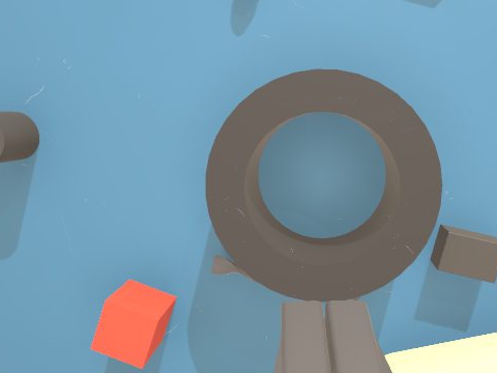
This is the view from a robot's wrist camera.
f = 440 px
From the hand's current position, the block at pixel (133, 323) is to the left.
The distance from the fingertips to the roll of tape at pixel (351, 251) is 11 cm.
Along the tool axis, the block at pixel (468, 253) sits beyond the tool tip by 11 cm.
Along the gripper's pointing direction, the spot at pixel (25, 163) lies ahead of the fingertips by 16 cm.
To center on the block at pixel (468, 253), the arm must translate right.
As shown by the wrist cam, the gripper reaches the block at pixel (133, 323) in aim by moving down.
Projected onto the approach axis, the distance from the fingertips to the block at pixel (133, 323) comes to 10 cm.
